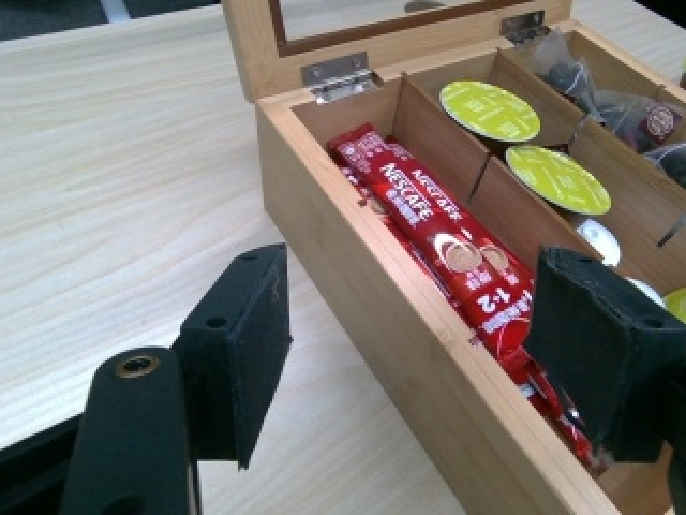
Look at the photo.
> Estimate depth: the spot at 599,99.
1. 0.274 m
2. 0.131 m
1
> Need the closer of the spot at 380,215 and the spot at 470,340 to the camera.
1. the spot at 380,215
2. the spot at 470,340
2
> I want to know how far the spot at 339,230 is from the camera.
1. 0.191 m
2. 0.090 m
1
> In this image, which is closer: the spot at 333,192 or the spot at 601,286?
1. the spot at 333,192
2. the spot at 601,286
2
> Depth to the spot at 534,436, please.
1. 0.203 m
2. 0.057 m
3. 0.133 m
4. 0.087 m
3
